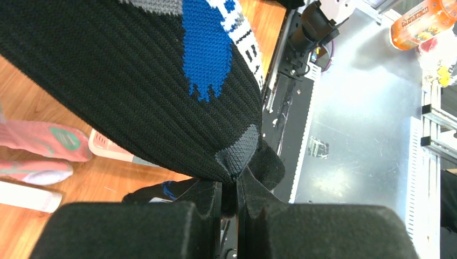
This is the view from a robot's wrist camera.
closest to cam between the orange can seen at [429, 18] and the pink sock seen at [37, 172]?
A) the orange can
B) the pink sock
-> B
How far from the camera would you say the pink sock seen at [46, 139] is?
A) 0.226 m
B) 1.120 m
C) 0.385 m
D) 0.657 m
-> C
